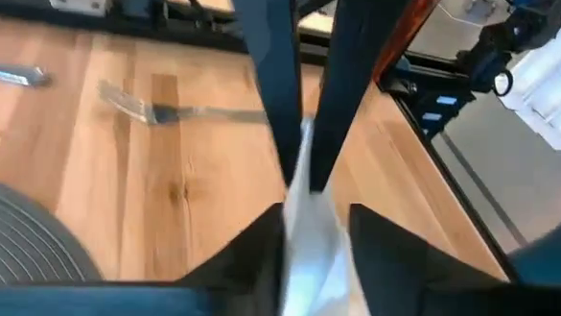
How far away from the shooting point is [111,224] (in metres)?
0.238

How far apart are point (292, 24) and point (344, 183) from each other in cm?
28.0

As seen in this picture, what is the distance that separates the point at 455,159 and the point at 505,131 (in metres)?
0.780

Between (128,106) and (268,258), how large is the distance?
0.305m

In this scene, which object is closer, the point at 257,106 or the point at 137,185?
the point at 137,185

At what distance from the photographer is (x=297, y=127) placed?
8.8 cm

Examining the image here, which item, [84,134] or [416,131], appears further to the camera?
[416,131]

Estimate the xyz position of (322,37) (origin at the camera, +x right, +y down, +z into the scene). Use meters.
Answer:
(0.067, -0.190, 0.492)

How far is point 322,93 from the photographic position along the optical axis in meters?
0.083

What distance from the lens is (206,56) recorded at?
0.421 meters

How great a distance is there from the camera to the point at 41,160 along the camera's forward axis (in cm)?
25.4

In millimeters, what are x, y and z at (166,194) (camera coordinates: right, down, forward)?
(-97, 31, 268)

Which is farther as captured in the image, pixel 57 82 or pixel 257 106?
pixel 257 106

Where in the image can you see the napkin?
(312,212)

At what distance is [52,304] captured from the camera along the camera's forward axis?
1.37 inches

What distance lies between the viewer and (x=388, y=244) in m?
0.071

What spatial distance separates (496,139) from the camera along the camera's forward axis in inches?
83.80

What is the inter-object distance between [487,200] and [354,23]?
1.983 m
